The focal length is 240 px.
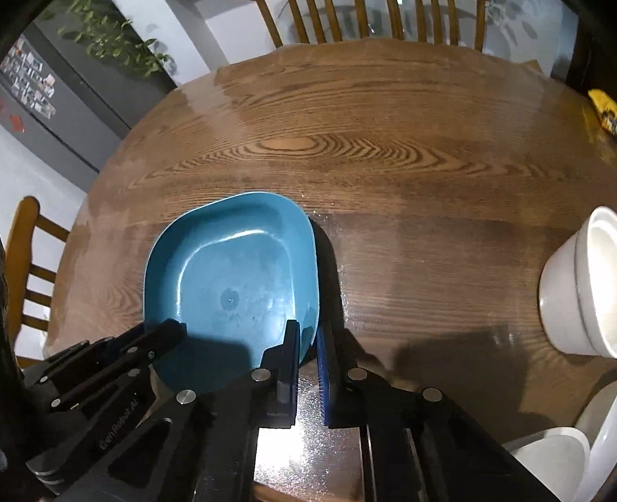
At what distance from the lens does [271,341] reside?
140 millimetres

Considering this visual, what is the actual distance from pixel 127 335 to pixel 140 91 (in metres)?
1.215

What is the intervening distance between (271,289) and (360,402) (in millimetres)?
97

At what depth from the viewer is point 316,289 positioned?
5.12 inches

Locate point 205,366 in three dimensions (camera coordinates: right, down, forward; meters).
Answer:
(-0.069, 0.076, 0.140)

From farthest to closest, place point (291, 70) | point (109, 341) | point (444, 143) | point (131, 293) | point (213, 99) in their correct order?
point (213, 99) > point (291, 70) > point (131, 293) > point (444, 143) > point (109, 341)

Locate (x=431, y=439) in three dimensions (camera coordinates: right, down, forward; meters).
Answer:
(0.035, 0.052, 0.046)

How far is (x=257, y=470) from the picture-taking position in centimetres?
10.9

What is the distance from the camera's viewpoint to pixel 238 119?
0.786 feet

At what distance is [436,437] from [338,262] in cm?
11.5

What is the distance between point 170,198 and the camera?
0.717ft

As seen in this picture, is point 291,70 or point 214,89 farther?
point 214,89

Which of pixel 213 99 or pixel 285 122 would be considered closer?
pixel 285 122

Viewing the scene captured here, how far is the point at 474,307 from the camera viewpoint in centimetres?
11.9

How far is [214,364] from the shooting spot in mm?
140

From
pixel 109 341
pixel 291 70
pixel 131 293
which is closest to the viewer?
pixel 109 341

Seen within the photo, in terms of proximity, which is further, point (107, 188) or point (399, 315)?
point (107, 188)

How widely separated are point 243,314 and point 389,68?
0.303 m

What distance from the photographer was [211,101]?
0.924 feet

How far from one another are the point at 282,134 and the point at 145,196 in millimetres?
174

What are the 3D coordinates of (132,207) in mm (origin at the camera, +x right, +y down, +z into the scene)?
(-213, -56, 238)

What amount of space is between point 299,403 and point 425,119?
24.2cm

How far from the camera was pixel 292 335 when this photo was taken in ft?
0.346
